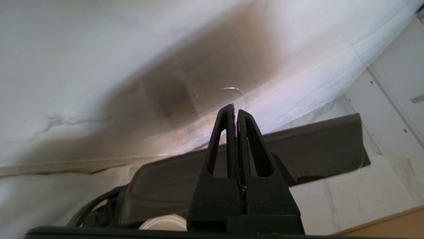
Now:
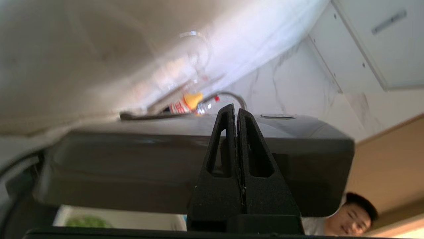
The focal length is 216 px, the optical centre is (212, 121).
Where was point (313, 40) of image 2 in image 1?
[348, 100]
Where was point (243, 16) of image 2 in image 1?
[284, 83]
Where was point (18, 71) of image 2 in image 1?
[105, 125]
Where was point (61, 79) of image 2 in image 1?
[130, 130]
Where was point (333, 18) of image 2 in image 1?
[369, 83]
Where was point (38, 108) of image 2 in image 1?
[105, 150]
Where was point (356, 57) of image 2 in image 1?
[396, 122]
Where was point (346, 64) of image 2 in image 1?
[385, 127]
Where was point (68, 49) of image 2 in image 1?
[144, 110]
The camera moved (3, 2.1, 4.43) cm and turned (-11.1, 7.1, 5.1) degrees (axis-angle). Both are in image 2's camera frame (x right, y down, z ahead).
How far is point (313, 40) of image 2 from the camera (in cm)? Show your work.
In image 1: (348, 100)
Lens distortion: small
Without the rotation = (348, 100) rotated by (11.1, -7.1, -5.1) degrees = (314, 49)
Disparity in y = 49 - 40 = 9 px, too small to triangulate
Depth ≈ 93.0 cm
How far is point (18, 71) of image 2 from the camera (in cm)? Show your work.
In image 1: (105, 125)
Lens distortion: small
Without the rotation = (105, 125) rotated by (11.1, -7.1, -5.1) degrees = (67, 93)
Disparity in x = 67 - 18 = 49 px
Pixels from centre = 67 - 212 = -145 px
Depth = (focal length × move right - pixels from centre × move ahead) / disparity = (216 × 3 - (-145) × 4.43) / 49 = (648 - (-642.35)) / 49 = 1290.35 / 49 = 26.3 cm
